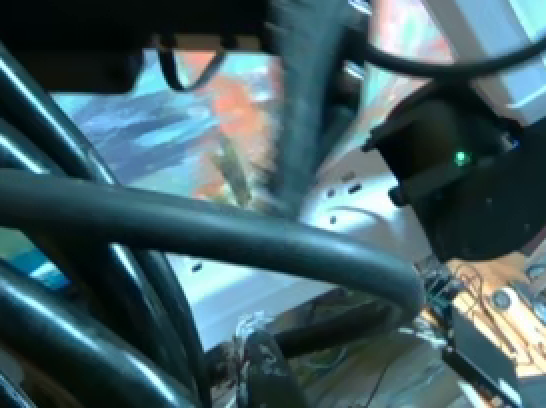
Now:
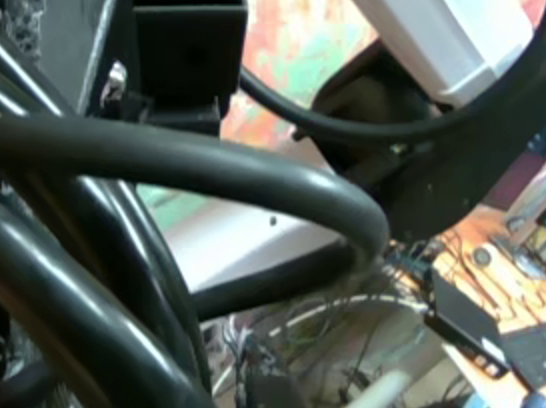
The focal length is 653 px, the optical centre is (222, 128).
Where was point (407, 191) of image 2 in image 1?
[466, 202]
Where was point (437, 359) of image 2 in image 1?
[450, 398]
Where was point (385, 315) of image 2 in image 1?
[398, 353]
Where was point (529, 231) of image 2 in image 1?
out of view
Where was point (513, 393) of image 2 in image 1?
out of view
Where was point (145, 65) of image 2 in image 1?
moved
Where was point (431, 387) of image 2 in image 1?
out of view
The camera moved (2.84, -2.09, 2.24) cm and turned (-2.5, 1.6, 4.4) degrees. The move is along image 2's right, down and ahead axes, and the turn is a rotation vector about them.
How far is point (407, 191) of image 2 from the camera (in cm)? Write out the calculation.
Match in image 1: (466, 202)
Lens distortion: small
Corrected for the turn = (466, 202) rotated by (2.5, -1.6, -4.4) degrees = (448, 155)
Parallax in x = 448 - 407 = 41 px
Pixels from centre = 448 - 222 = 226 px
Depth = (focal length * move right - pixels from centre * move ahead) / parallax = (653 * 2.84 - 226 * 2.24) / 41 = (1854.52 - 506.24) / 41 = 1348.28 / 41 = 32.9 cm
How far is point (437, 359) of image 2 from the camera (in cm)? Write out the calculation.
Match in image 1: (450, 398)
Lens distortion: small
Corrected for the turn = (450, 398) rotated by (2.5, -1.6, -4.4) degrees = (445, 346)
Parallax in y = 346 - 359 = -13 px
Pixels from centre = 346 - 128 = 218 px
Depth = (focal length * move down - pixels from centre * move ahead) / parallax = (653 * (-2.09) - 218 * 2.24) / (-13) = (-1364.77 - 488.32) / (-13) = -1853.09 / (-13) = 142.5 cm
